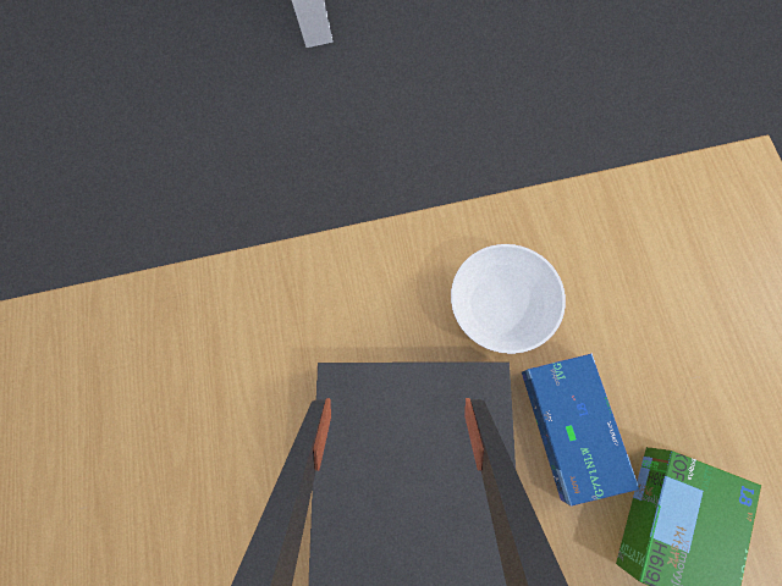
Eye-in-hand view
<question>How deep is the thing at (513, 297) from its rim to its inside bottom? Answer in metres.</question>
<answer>0.023</answer>
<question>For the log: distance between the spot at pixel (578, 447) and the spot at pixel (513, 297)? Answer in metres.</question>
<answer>0.121</answer>
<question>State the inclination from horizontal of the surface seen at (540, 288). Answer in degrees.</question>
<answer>47</answer>
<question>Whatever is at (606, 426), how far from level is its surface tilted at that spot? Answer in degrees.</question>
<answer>0</answer>
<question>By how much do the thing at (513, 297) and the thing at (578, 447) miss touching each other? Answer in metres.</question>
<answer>0.013</answer>
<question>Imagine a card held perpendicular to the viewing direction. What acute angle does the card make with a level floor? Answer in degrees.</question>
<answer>15</answer>
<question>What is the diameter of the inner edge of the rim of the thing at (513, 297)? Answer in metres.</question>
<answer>0.082</answer>
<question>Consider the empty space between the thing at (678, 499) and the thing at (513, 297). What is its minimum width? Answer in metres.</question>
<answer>0.106</answer>
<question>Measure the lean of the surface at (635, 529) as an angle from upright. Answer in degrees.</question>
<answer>0</answer>
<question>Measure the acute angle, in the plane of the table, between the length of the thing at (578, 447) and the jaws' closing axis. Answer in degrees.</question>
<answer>77</answer>
